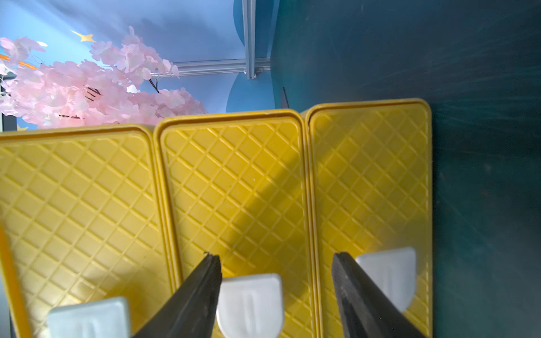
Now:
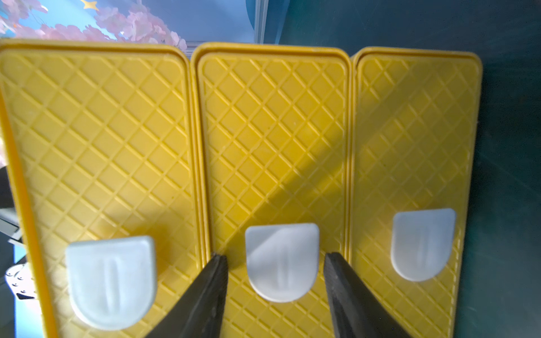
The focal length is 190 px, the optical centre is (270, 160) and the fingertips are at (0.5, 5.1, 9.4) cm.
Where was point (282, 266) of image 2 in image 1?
[250, 315]
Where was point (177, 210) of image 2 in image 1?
[149, 268]
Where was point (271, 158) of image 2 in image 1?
[234, 212]
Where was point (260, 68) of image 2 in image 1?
[217, 134]
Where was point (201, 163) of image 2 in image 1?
[169, 224]
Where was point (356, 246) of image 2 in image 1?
[324, 286]
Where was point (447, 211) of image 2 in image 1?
[407, 250]
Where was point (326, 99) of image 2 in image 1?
[282, 155]
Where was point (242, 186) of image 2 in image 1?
[210, 240]
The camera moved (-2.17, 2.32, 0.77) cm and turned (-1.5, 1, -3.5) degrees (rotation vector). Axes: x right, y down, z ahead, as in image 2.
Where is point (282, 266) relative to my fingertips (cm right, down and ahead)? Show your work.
Match in image 1: (250, 315)
Lens distortion: small
Without the rotation = (250, 315) rotated by (1.5, -1, 3.5) degrees = (238, 306)
Shift in x = 238 − 282 = -44 px
Pixels from centre = 238 − 270 = -32 px
Depth = (focal length × move right − pixels from centre × move ahead) ÷ shift = (190 × (-2.17) − (-32) × 0.77) ÷ (-44) = (-412.3 − (-24.64)) ÷ (-44) = -387.66 ÷ (-44) = 8.8 cm
Right of the camera ≈ 0.6 cm
Down from the camera ≈ 4.6 cm
Offset = (right, down, depth) − fingertips = (0.6, 4.6, 8.8) − (0.5, 5.1, 9.4) = (0.1, -0.5, -0.6) cm
Would closing now pinch that exact spot? yes
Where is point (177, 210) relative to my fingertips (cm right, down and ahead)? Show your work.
Match in image 1: (149, 268)
Lens distortion: small, but non-square pixels can throw off triangulation
Depth ≈ 8.8 cm
Right of the camera ≈ -4.3 cm
Down from the camera ≈ 2.1 cm
Offset = (right, down, depth) − fingertips = (-4.3, 2.1, 8.8) − (0.5, 5.1, 9.4) = (-4.8, -3.0, -0.6) cm
Would closing now pinch that exact spot? no
